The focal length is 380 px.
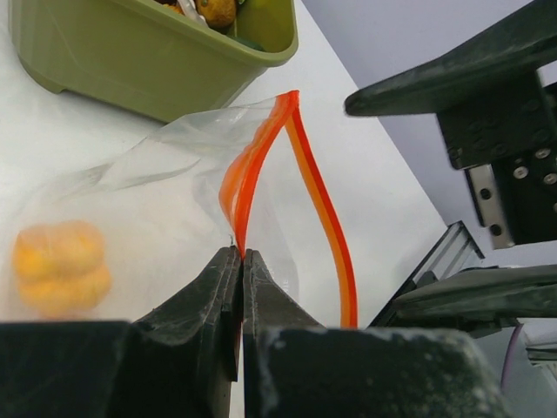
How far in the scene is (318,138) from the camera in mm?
647

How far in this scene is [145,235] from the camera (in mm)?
392

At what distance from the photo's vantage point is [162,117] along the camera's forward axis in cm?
43.2

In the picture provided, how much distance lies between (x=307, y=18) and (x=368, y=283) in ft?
1.852

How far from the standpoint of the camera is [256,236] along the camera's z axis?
479 millimetres

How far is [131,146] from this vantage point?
421 millimetres

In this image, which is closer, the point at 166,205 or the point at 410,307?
the point at 410,307

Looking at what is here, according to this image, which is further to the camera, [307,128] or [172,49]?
[307,128]

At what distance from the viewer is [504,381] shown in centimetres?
68.9

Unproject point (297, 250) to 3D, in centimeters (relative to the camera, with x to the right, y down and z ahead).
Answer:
(2.4, 5.6, 51.4)

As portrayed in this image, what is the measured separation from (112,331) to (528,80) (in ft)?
0.690

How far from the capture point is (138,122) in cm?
44.1

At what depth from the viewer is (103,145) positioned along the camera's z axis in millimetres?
402

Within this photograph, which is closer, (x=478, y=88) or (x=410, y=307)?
(x=410, y=307)

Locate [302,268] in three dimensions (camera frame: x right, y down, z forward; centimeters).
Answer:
(3.1, 8.0, 50.7)

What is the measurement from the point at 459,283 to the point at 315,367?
0.151m

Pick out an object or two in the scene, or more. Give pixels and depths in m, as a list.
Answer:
- orange-red zipper [252,165]: 0.159 m
